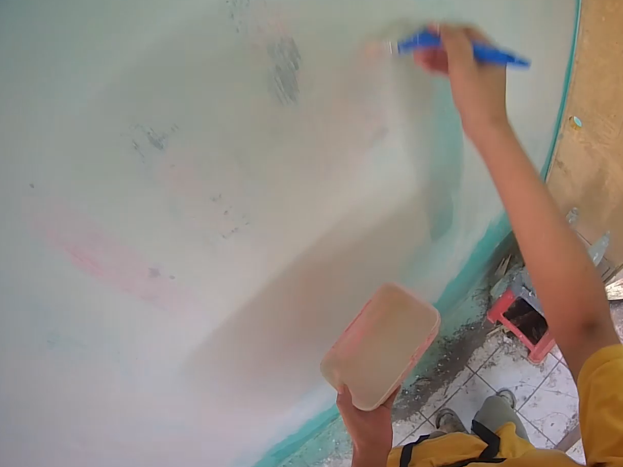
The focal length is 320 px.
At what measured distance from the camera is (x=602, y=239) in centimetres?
59.3

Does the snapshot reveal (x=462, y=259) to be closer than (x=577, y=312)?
No

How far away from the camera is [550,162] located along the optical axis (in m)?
0.94

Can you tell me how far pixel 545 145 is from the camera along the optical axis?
2.850 feet

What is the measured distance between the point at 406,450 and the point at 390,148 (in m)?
0.55

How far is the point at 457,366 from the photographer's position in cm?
118.9

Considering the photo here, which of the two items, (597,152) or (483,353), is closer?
(597,152)

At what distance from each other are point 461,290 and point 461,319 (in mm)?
134

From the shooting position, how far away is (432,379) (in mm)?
1197

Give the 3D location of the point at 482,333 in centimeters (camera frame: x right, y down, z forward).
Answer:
(75.1, 45.5, 120.6)

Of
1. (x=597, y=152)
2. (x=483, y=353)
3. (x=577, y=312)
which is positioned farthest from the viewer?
(x=483, y=353)

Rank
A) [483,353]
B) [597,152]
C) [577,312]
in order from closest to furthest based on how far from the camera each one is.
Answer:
[577,312] → [597,152] → [483,353]

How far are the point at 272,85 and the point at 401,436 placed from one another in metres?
1.38

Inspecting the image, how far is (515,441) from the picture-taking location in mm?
378

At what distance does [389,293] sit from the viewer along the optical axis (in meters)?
0.47

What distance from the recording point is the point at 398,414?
118.3cm

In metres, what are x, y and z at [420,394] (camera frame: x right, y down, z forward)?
(0.449, 0.715, 1.190)

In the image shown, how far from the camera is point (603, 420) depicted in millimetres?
136

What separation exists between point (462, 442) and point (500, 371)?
35.33 inches

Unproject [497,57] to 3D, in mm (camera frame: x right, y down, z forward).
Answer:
(167, -178, 230)

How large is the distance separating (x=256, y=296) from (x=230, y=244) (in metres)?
0.11

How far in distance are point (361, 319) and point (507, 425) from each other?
0.36 meters
